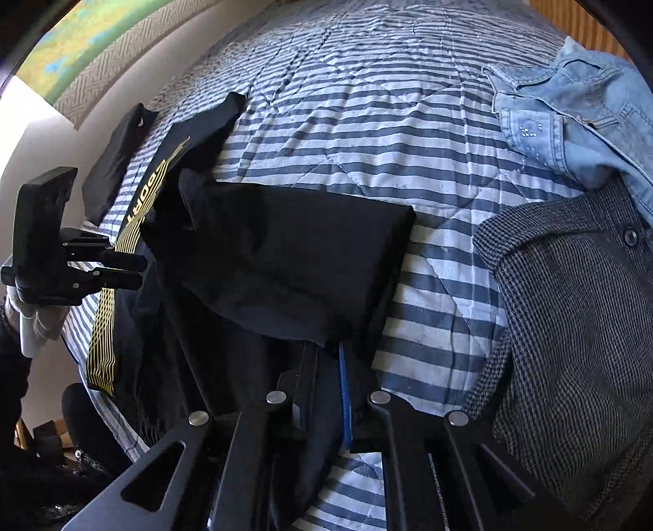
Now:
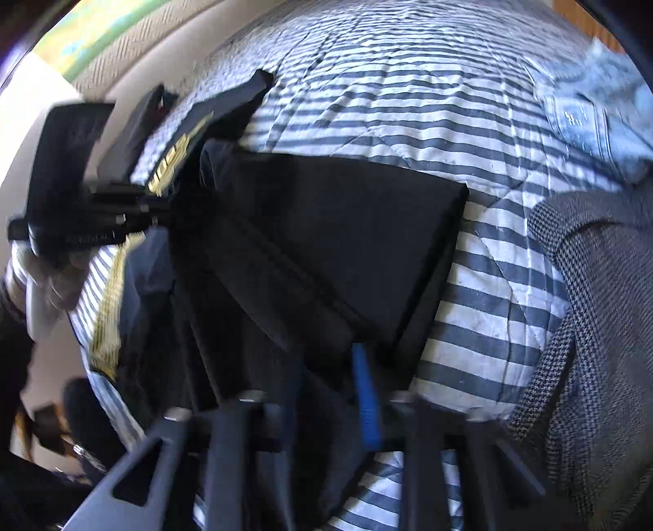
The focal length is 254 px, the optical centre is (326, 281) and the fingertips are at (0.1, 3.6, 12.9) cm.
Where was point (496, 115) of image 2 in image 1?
[451, 132]
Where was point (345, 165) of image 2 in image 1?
[304, 196]
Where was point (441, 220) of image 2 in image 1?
[389, 243]
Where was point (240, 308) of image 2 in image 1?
[223, 327]
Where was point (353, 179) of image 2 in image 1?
[312, 209]
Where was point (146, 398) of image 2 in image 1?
[143, 409]
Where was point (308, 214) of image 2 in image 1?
[274, 243]
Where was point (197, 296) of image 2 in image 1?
[184, 317]
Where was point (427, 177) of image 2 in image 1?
[378, 204]
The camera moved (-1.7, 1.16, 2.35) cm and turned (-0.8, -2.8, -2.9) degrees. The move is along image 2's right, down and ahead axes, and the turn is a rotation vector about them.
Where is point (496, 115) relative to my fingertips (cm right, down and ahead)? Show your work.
Same point in image 1: (451, 132)
Lens distortion: too large to triangulate
Estimated depth ≈ 12.9 cm
Right of the camera ≈ 13.1 cm
Down from the camera ≈ -12.8 cm
From the fingertips = (right, down, depth) - fingertips = (13.1, -12.8, 12.9) - (0.1, 3.6, 12.9) = (13.0, -16.4, 0.0) cm
Between the fingers? no
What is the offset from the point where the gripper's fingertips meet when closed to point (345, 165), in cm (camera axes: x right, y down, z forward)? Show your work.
Same point in image 1: (304, 196)
Lens distortion: too large to triangulate
Estimated depth ≈ 15.8 cm
Right of the camera ≈ 1.3 cm
Down from the camera ≈ -7.8 cm
From the fingertips = (right, down, depth) - fingertips = (1.3, -7.8, 15.8) - (0.1, 3.6, 12.9) = (1.2, -11.4, 2.9) cm
Between the fingers? no
